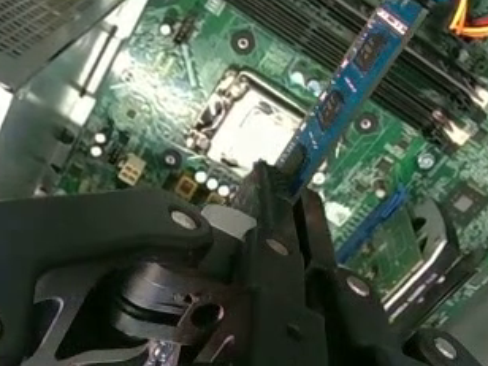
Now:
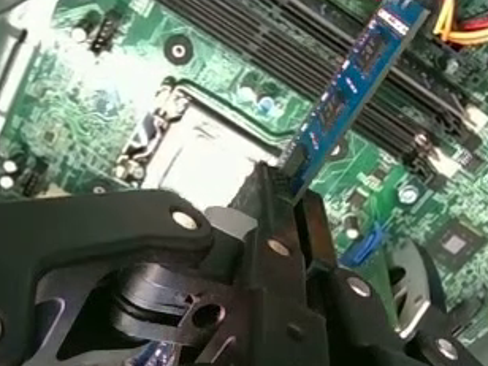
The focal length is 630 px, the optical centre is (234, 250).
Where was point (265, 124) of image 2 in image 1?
[311, 103]
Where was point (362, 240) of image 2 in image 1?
[387, 199]
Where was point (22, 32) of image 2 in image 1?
[113, 28]
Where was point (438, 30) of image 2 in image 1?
[453, 26]
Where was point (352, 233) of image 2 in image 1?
[380, 193]
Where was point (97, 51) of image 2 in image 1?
[178, 43]
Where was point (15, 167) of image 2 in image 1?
[104, 138]
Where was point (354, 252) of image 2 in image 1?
[381, 210]
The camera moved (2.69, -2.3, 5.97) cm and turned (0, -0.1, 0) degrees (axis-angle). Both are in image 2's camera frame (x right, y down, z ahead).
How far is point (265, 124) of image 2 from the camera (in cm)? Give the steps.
In image 1: (311, 103)
Lens distortion: small
Without the rotation = (311, 103) rotated by (0, 0.1, 0) degrees = (312, 103)
Parallax in x = 312 - 265 = 47 px
Pixels from centre = 312 - 234 = 78 px
Depth = (focal length * move right - pixels from centre * move ahead) / parallax = (630 * 2.69 - 78 * 5.97) / 47 = (1694.7 - 465.66) / 47 = 1229.04 / 47 = 26.1 cm
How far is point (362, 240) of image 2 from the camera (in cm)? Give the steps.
In image 1: (387, 199)
Lens distortion: small
Without the rotation = (387, 199) rotated by (0, 0.1, 0) degrees = (388, 199)
Parallax in y = 199 - 240 = -41 px
Pixels from centre = 199 - 250 = -51 px
Depth = (focal length * move down - pixels from centre * move ahead) / parallax = (630 * (-2.3) - (-51) * 5.97) / (-41) = (-1449 - (-304.47)) / (-41) = -1144.53 / (-41) = 27.9 cm
